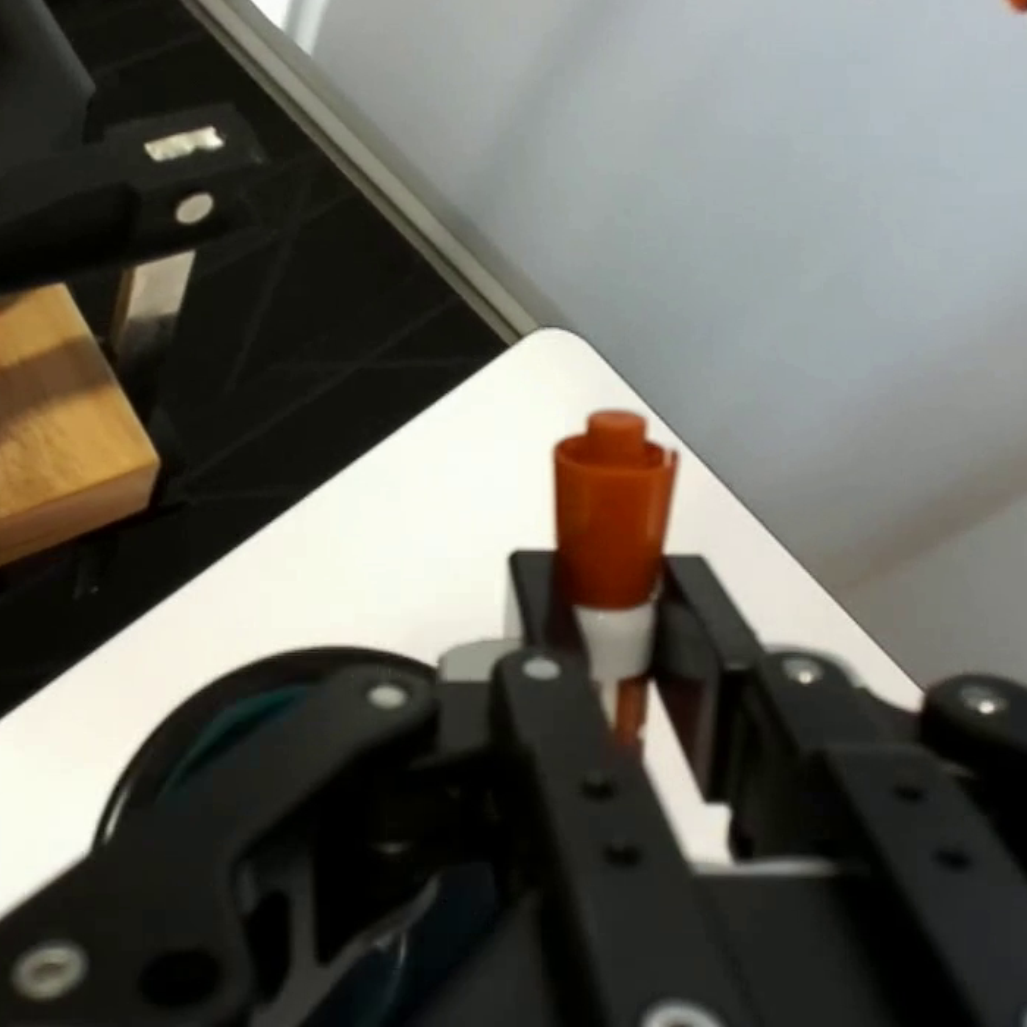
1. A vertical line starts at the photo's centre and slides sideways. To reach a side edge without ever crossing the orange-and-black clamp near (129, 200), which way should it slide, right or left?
right
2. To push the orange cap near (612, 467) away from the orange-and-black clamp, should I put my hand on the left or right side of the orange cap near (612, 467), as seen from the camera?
left
